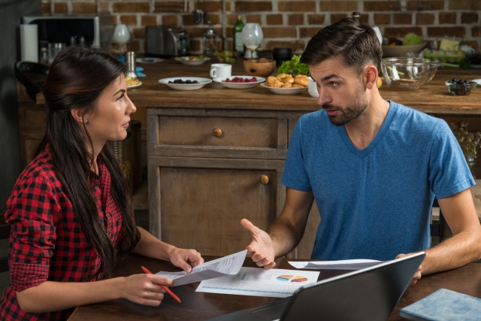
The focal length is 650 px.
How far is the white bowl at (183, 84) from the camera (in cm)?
310.2
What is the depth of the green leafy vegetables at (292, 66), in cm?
315.2
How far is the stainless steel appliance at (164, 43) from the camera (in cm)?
434.8
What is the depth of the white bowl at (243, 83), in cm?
310.7
